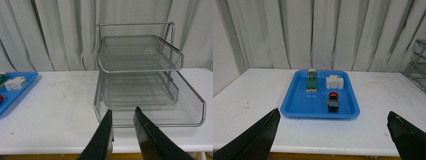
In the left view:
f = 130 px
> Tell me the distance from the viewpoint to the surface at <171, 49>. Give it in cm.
The depth is 48.8cm.
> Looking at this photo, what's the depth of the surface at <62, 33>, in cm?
Approximately 62.2cm.
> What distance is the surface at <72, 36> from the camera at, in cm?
The depth is 61.8cm.
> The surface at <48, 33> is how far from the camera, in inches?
Its depth is about 24.4in.
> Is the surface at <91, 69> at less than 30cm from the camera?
Nope
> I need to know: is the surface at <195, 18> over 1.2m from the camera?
Nope
